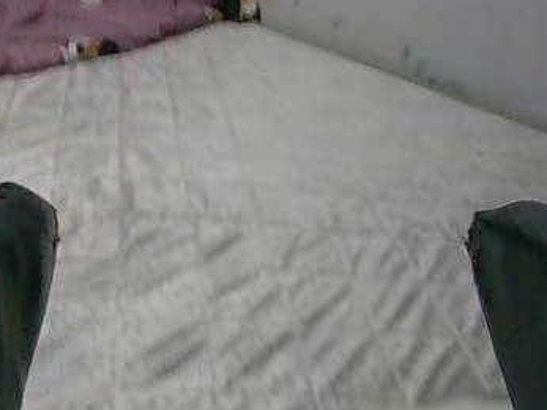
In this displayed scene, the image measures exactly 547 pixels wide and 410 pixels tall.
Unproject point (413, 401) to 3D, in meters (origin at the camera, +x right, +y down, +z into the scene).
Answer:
(0.138, 0.194, 0.652)

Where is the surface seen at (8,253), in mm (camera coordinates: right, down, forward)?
(-33, 6, 77)

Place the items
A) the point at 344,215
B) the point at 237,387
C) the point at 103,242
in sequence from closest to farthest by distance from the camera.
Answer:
the point at 237,387 → the point at 103,242 → the point at 344,215

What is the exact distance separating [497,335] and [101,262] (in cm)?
67.9

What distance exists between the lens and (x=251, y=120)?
3.746 ft

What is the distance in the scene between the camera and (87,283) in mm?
701

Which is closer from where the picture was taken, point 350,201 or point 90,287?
point 90,287

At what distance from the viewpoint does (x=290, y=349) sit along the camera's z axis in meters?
0.677

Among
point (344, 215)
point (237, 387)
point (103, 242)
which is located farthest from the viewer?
point (344, 215)

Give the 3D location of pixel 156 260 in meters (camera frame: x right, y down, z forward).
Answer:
(-0.140, 0.067, 0.758)

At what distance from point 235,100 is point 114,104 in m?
0.232

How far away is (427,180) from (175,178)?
0.413m

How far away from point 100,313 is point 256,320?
0.168m

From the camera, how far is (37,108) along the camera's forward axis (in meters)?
1.046

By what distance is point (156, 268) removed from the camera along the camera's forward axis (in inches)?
29.30

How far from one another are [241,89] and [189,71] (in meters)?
0.123

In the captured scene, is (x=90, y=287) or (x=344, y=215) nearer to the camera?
(x=90, y=287)

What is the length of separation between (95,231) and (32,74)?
0.517m

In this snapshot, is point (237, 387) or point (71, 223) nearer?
point (237, 387)

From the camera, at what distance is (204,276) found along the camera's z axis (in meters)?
0.749

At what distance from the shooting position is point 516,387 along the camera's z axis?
96 mm

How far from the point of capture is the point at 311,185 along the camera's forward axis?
976mm

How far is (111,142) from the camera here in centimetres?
98.6
